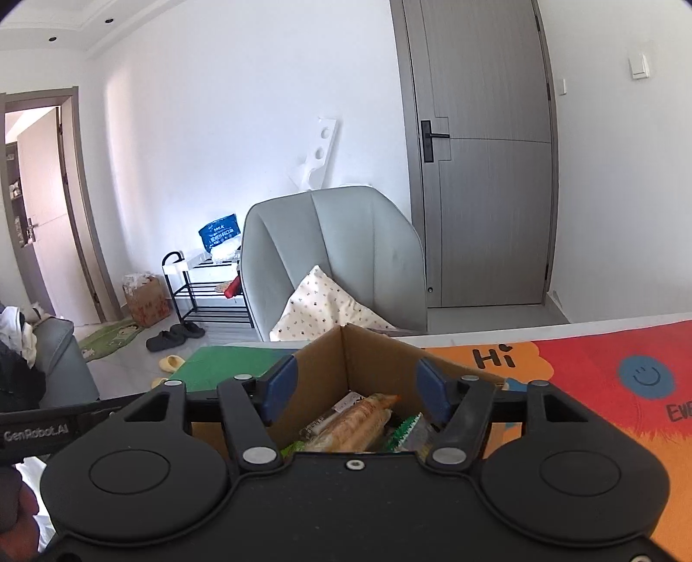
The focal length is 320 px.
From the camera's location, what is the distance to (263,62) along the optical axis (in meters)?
1.503

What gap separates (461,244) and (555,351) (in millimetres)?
1508

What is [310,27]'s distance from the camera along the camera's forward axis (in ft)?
4.552

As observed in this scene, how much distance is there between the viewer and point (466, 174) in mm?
1630

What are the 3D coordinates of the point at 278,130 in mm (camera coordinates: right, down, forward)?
(-445, -885, 1669)

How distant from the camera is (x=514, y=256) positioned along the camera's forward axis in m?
1.775

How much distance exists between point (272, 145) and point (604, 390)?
1.870 metres

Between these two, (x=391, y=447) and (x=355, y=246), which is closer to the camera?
(x=391, y=447)

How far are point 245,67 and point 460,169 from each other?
4.583ft

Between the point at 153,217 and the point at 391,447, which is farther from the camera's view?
the point at 153,217

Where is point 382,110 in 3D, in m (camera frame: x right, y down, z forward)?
(0.142, -0.935, 1.554)

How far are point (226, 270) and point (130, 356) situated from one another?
0.905m

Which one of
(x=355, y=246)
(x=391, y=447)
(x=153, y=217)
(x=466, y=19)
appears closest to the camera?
(x=391, y=447)

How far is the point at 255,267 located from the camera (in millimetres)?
719

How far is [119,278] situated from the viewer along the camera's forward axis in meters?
2.174

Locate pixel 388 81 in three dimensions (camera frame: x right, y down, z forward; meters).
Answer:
(0.172, -1.089, 1.483)

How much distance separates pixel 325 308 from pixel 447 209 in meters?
1.205

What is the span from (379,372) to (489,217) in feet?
5.491

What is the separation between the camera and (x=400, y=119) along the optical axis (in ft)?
5.123

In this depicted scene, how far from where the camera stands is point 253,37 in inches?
56.54

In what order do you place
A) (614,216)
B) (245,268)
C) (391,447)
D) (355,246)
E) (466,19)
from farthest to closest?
(466,19)
(614,216)
(355,246)
(245,268)
(391,447)

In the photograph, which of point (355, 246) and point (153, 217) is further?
point (153, 217)

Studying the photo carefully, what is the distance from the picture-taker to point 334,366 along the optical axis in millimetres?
291
